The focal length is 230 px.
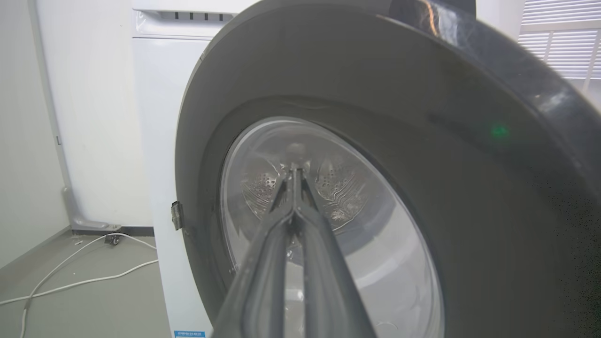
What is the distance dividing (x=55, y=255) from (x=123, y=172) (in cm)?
44.1

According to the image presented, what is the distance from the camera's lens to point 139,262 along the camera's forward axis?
3.011ft

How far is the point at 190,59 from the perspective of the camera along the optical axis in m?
0.35

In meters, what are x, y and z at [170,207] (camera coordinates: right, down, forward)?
(-0.230, 0.079, 0.410)

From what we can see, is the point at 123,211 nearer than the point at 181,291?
No

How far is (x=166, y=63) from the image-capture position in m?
0.35

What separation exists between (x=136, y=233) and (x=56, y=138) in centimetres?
52.0

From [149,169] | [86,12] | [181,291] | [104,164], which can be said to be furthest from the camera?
[104,164]

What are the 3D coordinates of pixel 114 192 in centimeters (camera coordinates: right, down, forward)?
(-82.1, 13.0, 100.6)

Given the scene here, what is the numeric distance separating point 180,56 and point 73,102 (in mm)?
893

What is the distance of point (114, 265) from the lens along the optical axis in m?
0.89

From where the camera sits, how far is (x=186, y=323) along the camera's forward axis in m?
0.50

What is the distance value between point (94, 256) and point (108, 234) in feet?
0.35

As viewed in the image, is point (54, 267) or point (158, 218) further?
point (54, 267)

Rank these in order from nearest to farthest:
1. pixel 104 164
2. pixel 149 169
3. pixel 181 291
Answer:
pixel 149 169, pixel 181 291, pixel 104 164

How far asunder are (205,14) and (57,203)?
3.731ft

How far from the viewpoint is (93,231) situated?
102.8 cm

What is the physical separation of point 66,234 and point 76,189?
219mm

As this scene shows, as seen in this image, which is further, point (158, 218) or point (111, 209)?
point (111, 209)

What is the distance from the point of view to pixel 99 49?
82.8cm

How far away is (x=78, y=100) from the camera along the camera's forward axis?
2.884 feet

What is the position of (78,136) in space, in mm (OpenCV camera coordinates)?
(-914, -112, 921)

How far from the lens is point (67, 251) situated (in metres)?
0.94
